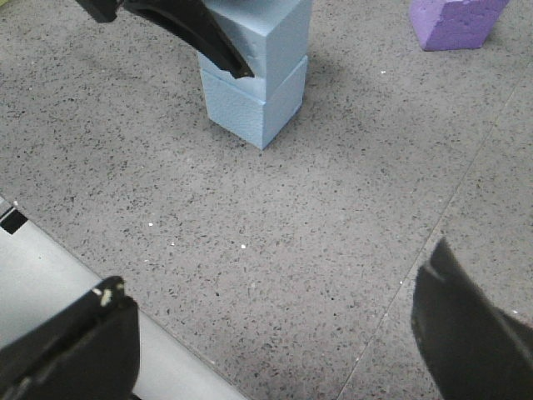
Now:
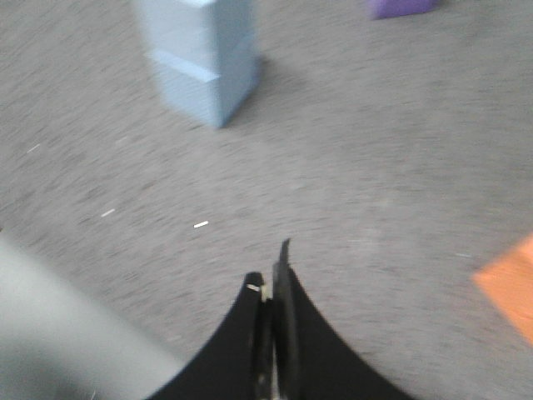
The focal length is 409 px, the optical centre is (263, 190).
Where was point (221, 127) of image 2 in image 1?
[265, 148]
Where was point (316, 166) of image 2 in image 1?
[361, 197]
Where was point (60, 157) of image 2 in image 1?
[104, 164]
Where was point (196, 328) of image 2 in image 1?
[234, 355]
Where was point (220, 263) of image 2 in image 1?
[260, 289]
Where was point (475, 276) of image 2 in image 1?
hidden
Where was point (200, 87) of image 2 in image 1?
[254, 109]
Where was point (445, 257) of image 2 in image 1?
hidden
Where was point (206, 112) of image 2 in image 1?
[254, 133]
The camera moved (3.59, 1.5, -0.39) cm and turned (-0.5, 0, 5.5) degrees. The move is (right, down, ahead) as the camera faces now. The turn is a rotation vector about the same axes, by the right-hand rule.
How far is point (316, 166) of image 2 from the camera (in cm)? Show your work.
Match in image 1: (361, 197)
Lens distortion: small
Without the rotation = (361, 197) rotated by (0.5, 0, -5.5) degrees = (361, 184)
Parallax in x = 361 - 316 = 45 px
Pixels from centre = 361 - 263 = 98 px
Depth = (focal length * move right - pixels from centre * move ahead) / parallax = (409 * 3.59 - 98 * (-0.39)) / 45 = (1468.31 - (-38.22)) / 45 = 1506.53 / 45 = 33.5 cm
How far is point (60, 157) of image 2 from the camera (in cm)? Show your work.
Match in image 1: (104, 164)
Lens distortion: small
Without the rotation = (104, 164) rotated by (0.5, 0, -5.5) degrees = (102, 176)
Parallax in x = 102 - 60 = 42 px
Pixels from centre = 102 - 263 = -161 px
Depth = (focal length * move right - pixels from centre * move ahead) / parallax = (409 * 3.59 - (-161) * (-0.39)) / 42 = (1468.31 - 62.79) / 42 = 1405.52 / 42 = 33.5 cm
